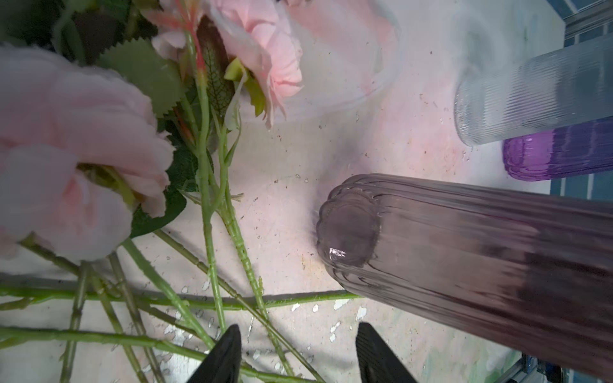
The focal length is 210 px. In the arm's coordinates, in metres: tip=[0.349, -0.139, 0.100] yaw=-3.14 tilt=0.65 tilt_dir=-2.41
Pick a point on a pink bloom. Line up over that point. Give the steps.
Pink bloom: pixel (77, 117)
Spot straight below the gripper: (251, 272)
Offset right in the image ≈ -0.072 m
Offset up in the image ≈ 0.078 m
Image right, in the arm's axes = (cos(yaw), sin(yaw)) = (cos(-3.14), sin(-3.14)) = (-1.000, -0.002)
Image up, in the arm's axes = (-sin(yaw), cos(yaw)) = (0.002, -1.000)
Move = offset right × image right + offset up × image up = -0.072 × (-1.000, -0.002) + 0.078 × (0.002, -1.000) = (0.072, -0.078) m
New position = tip + move = (0.349, -0.139) + (0.072, -0.078) = (0.421, -0.217) m
Length of the move = √(0.072² + (-0.078)²) = 0.106 m
Lined up already (within 0.02 m)? 0.106 ≥ 0.02, so no
